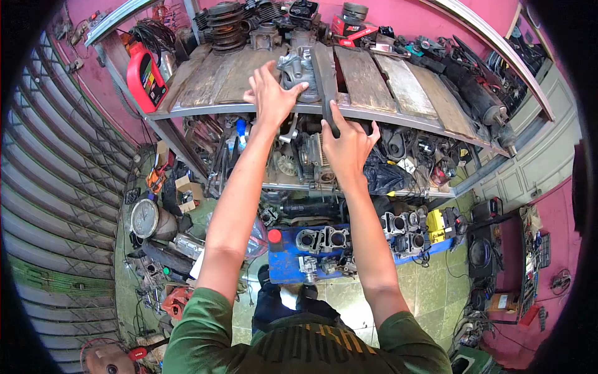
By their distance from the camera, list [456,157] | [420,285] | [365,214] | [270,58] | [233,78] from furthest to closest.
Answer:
[456,157], [420,285], [270,58], [233,78], [365,214]

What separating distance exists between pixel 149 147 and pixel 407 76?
2.19 meters

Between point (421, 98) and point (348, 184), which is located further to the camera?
point (421, 98)

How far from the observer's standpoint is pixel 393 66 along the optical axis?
577mm

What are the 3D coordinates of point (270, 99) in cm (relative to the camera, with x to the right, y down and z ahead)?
(-4.6, -17.4, 35.0)

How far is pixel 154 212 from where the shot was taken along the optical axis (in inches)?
43.87

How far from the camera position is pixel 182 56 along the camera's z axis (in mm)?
677

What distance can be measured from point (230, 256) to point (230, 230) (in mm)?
46

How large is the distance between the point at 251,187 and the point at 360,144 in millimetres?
211

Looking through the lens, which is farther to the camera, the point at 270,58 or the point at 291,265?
the point at 291,265

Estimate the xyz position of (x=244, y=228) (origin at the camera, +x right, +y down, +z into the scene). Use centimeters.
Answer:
(-8.9, 7.3, 33.3)

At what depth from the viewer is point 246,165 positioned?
1.109 ft

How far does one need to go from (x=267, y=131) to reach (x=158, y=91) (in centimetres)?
42.6

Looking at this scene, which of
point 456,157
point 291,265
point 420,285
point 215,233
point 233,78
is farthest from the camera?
point 456,157

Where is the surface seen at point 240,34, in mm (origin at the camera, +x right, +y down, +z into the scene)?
(-207, -590, 544)

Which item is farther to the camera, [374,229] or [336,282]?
[336,282]

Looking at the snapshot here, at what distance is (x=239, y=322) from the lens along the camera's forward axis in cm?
111.5

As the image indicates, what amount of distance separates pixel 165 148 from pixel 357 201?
5.722ft

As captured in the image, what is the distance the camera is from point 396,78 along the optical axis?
54.0cm

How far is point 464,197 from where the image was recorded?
4.752 ft

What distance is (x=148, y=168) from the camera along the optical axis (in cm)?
153.6

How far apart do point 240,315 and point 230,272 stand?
1198mm

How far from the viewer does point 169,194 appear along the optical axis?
4.857ft
